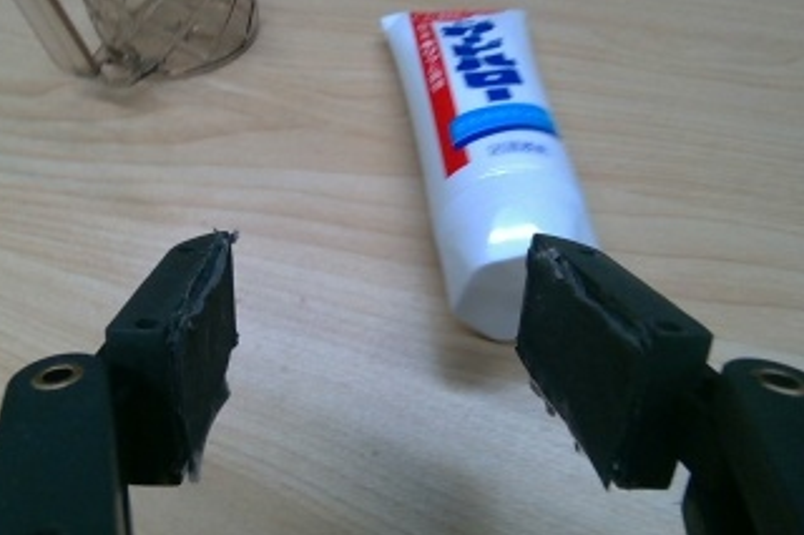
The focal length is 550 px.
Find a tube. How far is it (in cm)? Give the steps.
Location: (486, 141)
Edges: (426, 183), (563, 149)
Span in pixels = sqrt((563 - 426)**2 + (183 - 149)**2) = 141 px
Real span ~ 3.6 cm
Distance from the camera = focal length * real span / span in pixels = 550 * 3.6 / 141 = 14.0 cm
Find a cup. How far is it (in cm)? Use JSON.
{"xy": [167, 11], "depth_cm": 20.7}
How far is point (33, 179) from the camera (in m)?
0.200
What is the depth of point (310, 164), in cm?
19.5
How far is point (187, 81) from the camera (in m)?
0.231
